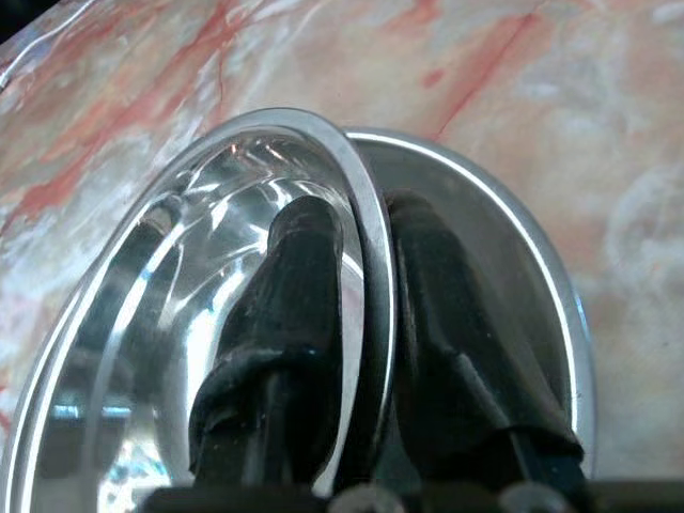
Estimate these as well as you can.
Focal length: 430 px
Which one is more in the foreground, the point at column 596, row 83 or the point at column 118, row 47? The point at column 596, row 83
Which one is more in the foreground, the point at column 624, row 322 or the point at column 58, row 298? The point at column 624, row 322
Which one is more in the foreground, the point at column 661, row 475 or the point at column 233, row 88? The point at column 661, row 475
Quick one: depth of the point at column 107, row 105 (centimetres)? 39.0 cm
